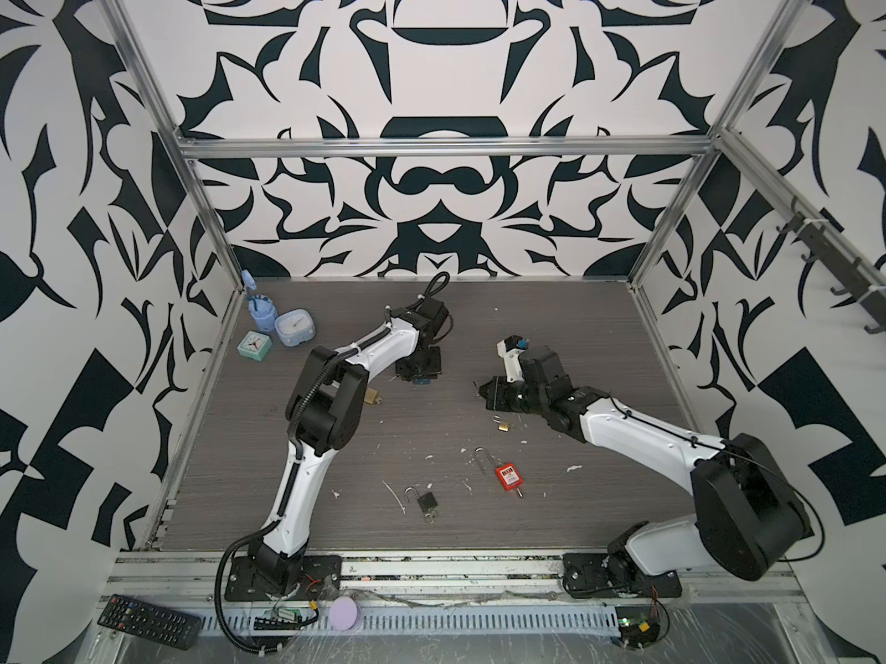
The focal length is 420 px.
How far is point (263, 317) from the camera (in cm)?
108.0
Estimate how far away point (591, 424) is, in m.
0.609
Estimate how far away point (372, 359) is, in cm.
63.2
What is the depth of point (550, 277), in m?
1.289
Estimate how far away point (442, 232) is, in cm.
117.0
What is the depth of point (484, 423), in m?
0.951
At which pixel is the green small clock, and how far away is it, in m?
(253, 345), 1.060 m
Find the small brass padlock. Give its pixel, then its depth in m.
(503, 425), 0.940 m
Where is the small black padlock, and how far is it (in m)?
(427, 502), 0.840 m
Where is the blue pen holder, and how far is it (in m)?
(263, 312), 1.065 m
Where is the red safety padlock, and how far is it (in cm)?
(507, 473), 86.1 cm
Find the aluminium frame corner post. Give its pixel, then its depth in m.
(230, 260), 1.195 m
